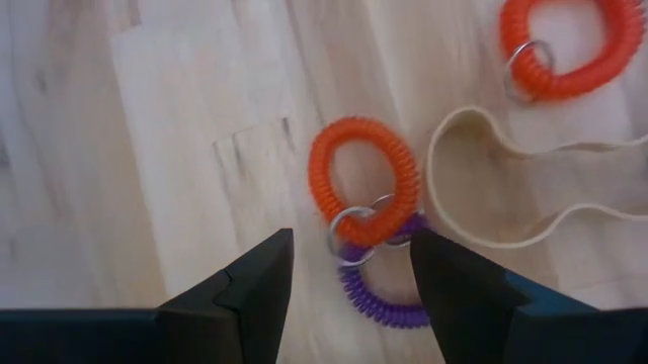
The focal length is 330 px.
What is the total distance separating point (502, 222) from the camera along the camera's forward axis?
137 mm

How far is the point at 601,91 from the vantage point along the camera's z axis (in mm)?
132

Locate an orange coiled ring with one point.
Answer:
[363, 195]

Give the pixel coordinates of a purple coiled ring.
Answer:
(387, 294)

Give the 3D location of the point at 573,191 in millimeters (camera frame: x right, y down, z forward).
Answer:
(101, 3, 133)

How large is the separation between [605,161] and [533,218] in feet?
0.119

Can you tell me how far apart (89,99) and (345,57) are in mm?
139

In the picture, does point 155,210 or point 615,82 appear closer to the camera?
point 615,82

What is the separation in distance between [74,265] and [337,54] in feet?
0.576

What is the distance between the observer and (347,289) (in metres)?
0.147

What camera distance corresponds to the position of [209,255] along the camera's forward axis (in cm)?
16.0

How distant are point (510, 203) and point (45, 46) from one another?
0.827ft

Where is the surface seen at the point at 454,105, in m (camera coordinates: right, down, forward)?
(0.055, -0.035, 0.142)

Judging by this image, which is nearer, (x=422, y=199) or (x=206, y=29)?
(x=422, y=199)

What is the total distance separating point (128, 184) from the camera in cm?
16.9

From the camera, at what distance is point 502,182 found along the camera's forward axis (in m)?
0.138

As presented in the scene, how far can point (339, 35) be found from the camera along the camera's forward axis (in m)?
0.151

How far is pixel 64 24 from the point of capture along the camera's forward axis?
178 mm
